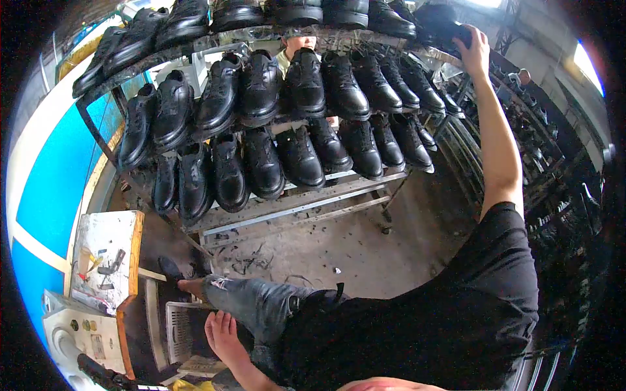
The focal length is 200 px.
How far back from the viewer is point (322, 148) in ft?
2.081

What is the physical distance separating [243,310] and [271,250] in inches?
27.47

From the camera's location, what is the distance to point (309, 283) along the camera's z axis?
1.155 metres

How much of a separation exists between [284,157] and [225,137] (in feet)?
0.672

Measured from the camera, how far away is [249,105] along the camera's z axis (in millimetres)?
419

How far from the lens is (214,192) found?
534 mm

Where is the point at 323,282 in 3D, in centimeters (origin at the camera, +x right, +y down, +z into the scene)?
(6.0, 53.3, 115.6)

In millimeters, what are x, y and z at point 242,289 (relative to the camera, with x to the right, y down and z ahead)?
(-230, 302, 568)

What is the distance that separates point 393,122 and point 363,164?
0.921 ft

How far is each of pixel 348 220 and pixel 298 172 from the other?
2.803 feet

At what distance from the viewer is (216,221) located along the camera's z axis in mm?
970

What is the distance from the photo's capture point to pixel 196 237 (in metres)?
0.964

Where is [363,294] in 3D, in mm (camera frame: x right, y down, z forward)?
(322, 628, 1143)

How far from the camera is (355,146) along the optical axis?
0.658m

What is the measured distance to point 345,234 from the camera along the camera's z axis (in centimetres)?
135.1

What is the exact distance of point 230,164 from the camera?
0.557 m
